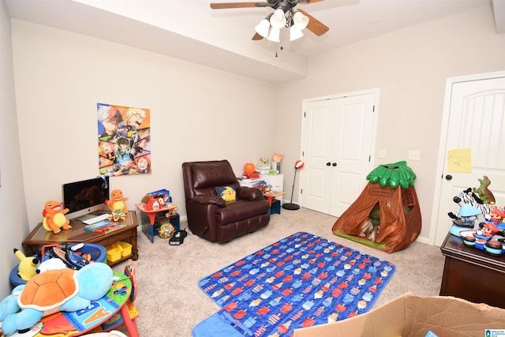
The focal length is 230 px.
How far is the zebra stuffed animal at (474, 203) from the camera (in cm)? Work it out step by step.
Endpoints: (447, 214), (494, 203)
Real span ≈ 39.0 cm
Apparent span = √((494 - 447)² + (214 - 203)²) = 48 px
Depth = focal length · real span / apparent span = 230 · 39.0 / 48 = 186.9 cm
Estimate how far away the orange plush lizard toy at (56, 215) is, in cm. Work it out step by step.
Endpoints: (55, 200), (55, 233)
Real span ≈ 30.2 cm
Apparent span = 233 - 200 = 33 px
Depth = focal length · real span / apparent span = 230 · 30.2 / 33 = 210.5 cm
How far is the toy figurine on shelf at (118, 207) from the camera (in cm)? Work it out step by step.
Endpoints: (116, 189), (116, 221)
Real span ≈ 35.9 cm
Apparent span = 221 - 189 = 32 px
Depth = focal length · real span / apparent span = 230 · 35.9 / 32 = 258.0 cm
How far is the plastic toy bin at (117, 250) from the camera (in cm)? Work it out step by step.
Endpoints: (106, 256), (132, 245)
Real span ≈ 28.3 cm
Apparent span = √((132 - 106)² + (256 - 245)²) = 28 px
Depth = focal length · real span / apparent span = 230 · 28.3 / 28 = 232.5 cm
